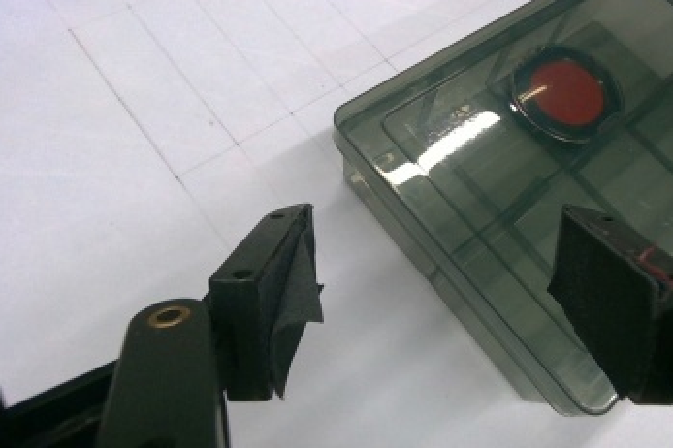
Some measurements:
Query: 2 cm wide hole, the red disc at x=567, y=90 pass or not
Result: Nope
